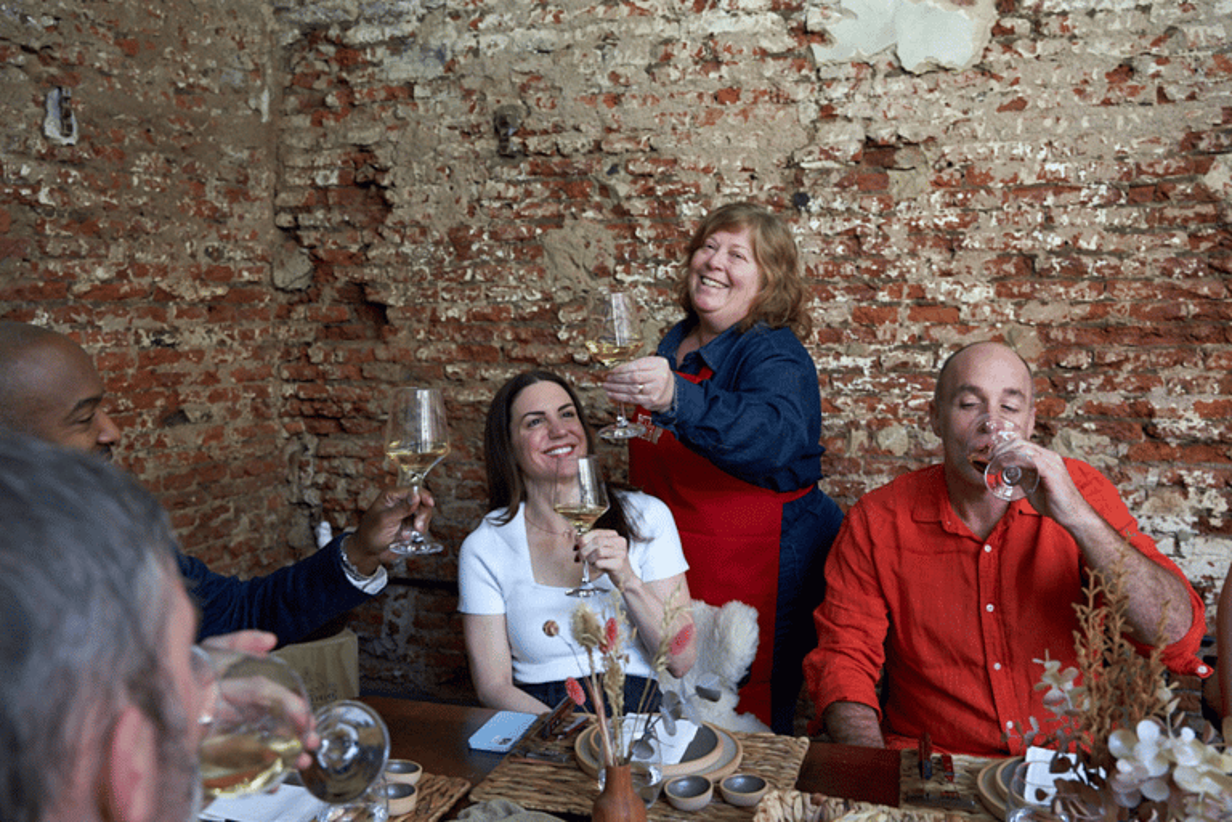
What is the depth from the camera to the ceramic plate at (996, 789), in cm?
142.8
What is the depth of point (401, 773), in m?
1.510
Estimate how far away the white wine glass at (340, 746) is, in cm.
87.9
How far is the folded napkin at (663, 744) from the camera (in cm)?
157.0
